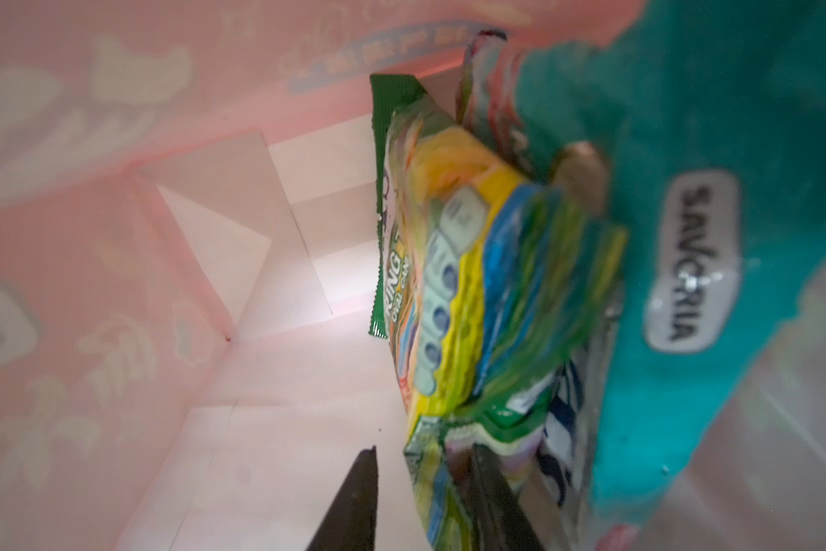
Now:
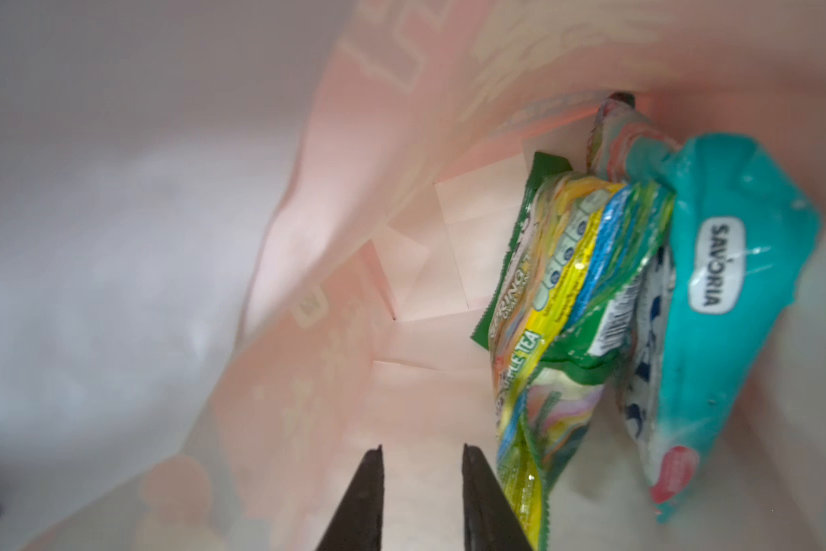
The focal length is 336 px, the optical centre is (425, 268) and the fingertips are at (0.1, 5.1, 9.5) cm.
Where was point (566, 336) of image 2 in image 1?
[473, 405]
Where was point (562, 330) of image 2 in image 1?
[466, 405]
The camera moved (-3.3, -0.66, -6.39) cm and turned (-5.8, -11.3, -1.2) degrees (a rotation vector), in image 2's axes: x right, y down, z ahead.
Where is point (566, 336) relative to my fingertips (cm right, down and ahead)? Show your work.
Same point in image 1: (473, 405)
Lens distortion: small
Corrected for the turn = (473, 405) rotated by (5.8, 11.3, 1.2) degrees = (538, 374)
Shift in y = 374 − 336 = 38 px
Pixels from centre = 374 − 268 = 106 px
Depth = (focal length × move down − pixels from centre × move ahead) ÷ shift = (336 × (-0.66) − 106 × (-6.39)) ÷ 38 = (-221.76 − (-677.34)) ÷ 38 = 455.58 ÷ 38 = 12.0 cm
Right of the camera = (x − centre x) × depth ÷ focal length = (566 − 425) × 12.0 ÷ 336 = 5.0 cm
Down from the camera = (y − centre y) × depth ÷ focal length = (336 − 268) × 12.0 ÷ 336 = 2.4 cm
Offset = (right, down, depth) − fingertips = (5.0, 2.4, 12.0) − (0.1, 5.1, 9.5) = (4.9, -2.7, 2.5) cm
Would closing now pinch that exact spot? no
